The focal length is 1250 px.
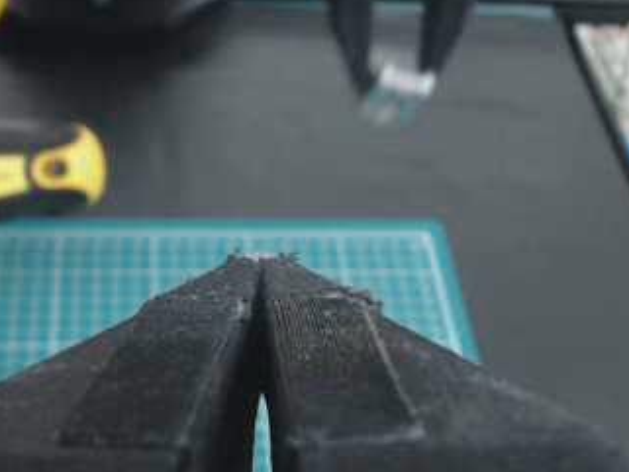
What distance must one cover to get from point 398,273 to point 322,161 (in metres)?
0.096

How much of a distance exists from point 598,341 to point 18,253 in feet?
1.001

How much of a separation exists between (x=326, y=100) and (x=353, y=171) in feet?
0.223

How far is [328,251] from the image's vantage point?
676mm

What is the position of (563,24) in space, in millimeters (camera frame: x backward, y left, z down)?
(-872, -173, -147)

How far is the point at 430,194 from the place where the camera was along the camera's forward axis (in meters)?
0.721

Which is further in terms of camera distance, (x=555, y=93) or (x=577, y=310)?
(x=555, y=93)

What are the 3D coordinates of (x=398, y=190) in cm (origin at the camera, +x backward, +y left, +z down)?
(-72.0, -4.9, -2.6)

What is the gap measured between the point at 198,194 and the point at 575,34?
31.9 cm

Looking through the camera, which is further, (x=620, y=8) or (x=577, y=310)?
(x=620, y=8)

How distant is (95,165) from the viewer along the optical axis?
434mm

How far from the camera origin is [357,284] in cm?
66.1

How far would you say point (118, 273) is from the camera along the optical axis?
64.4 centimetres

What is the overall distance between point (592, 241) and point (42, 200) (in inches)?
14.68

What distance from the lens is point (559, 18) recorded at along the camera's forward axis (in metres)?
0.877

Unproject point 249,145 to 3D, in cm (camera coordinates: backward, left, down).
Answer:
(-73.2, 3.8, -5.3)

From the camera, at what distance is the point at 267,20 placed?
0.829 metres

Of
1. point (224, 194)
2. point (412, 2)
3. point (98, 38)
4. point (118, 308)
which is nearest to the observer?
point (118, 308)

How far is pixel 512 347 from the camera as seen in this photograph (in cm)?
64.2

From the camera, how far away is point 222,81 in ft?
2.542

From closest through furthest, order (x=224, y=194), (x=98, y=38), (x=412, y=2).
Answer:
(x=224, y=194) < (x=98, y=38) < (x=412, y=2)

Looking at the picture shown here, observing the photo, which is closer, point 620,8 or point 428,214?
point 428,214

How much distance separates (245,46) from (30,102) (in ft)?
0.487
